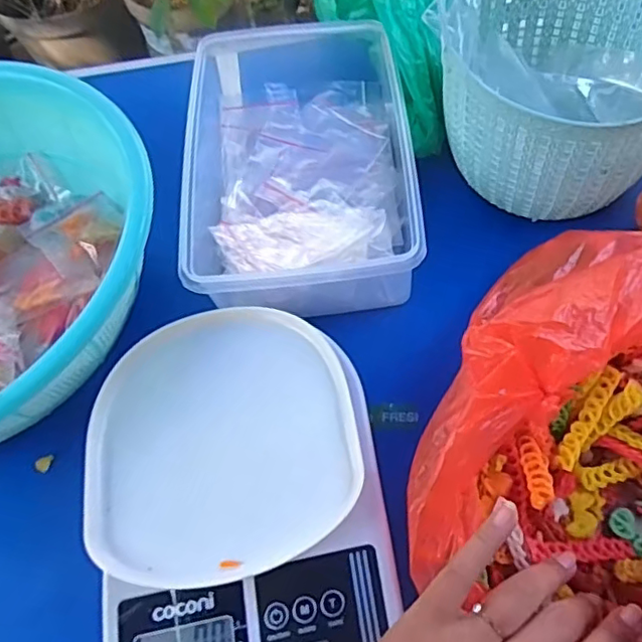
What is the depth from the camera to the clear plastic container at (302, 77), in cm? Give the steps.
Edges: (301, 25), (302, 317)
Actual size parallel to the image plane ≈ 22.2 cm
Size in pixels = √((302 - 301)² + (317 - 25)²) = 292 px
Focal length ≈ 590 px
Distance from the camera = focal length · actual size / size in pixels = 590 · 22.2 / 292 = 44.9 cm
